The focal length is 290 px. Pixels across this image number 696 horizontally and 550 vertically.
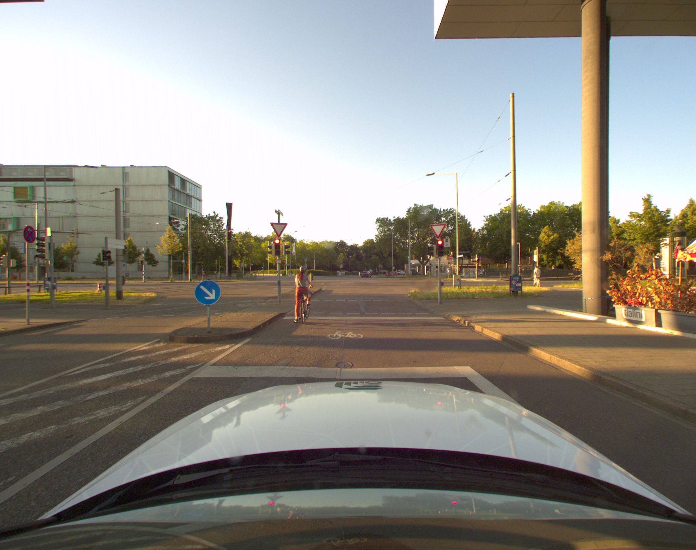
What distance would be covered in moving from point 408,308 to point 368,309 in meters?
1.93

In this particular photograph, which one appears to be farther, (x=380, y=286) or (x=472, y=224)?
(x=472, y=224)

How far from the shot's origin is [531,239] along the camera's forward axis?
60642 millimetres

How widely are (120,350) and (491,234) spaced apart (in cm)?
7276

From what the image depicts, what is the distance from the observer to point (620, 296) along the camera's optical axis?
752 cm

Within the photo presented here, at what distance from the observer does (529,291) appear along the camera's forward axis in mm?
17317

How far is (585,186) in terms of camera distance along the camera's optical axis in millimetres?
9187

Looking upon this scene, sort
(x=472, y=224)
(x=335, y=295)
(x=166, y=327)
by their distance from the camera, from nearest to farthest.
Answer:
(x=166, y=327) → (x=335, y=295) → (x=472, y=224)

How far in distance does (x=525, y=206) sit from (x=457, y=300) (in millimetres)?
67770

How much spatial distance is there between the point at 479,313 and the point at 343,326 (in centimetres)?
503

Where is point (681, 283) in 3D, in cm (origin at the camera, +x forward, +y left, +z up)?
(617, -731, -18)

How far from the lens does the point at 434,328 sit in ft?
26.2

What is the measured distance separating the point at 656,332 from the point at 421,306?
8066mm

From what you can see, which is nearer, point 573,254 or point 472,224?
point 573,254

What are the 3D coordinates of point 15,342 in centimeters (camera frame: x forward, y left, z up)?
(755, 839, -169)

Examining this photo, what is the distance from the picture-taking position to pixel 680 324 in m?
5.99

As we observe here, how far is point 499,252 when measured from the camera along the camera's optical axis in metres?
58.7

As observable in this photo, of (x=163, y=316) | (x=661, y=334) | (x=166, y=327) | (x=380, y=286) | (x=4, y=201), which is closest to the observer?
(x=661, y=334)

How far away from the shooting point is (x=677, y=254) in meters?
7.59

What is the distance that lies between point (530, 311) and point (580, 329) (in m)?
3.36

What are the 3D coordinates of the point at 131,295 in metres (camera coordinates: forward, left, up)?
(20.04, 14.62, -1.34)

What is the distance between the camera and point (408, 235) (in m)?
65.0

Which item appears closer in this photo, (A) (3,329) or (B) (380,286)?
(A) (3,329)
